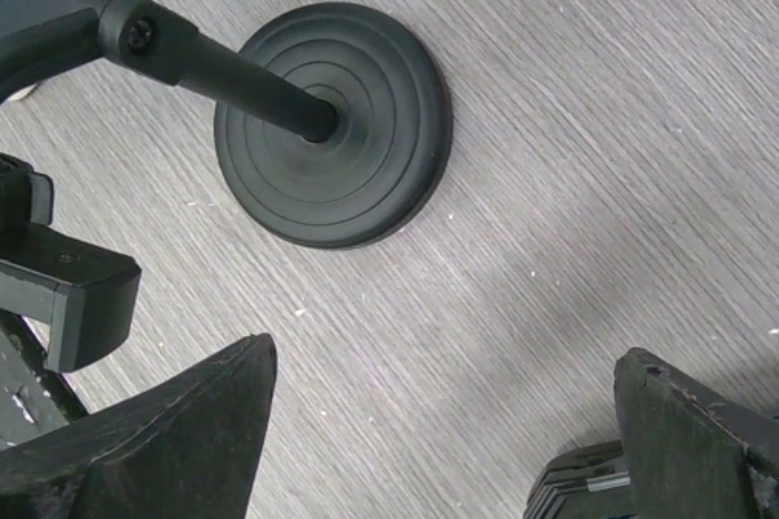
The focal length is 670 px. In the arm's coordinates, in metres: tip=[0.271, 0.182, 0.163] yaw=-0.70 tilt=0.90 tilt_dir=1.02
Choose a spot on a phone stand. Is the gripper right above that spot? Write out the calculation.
Phone stand: pixel (329, 94)
Where the gripper would land: (512, 321)
Offset right in the image ≈ -0.081 m
Offset up in the image ≈ 0.102 m
Image right, in the arm's axes = (cos(yaw), sin(yaw)) = (cos(-0.70), sin(-0.70)) = (0.765, -0.644)
Image up, in the arm's axes = (-sin(yaw), cos(yaw)) = (0.644, 0.765)
Move = offset right × image right + offset up × image up = -0.081 × (0.765, -0.644) + 0.102 × (0.644, 0.765) = (0.004, 0.130) m
Goal = tip + move = (0.271, 0.182) + (0.004, 0.130) = (0.275, 0.312) m
Length of the move = √(0.004² + 0.130²) = 0.130 m
Lined up (within 0.02 m)? 0.130 ≥ 0.02, so no
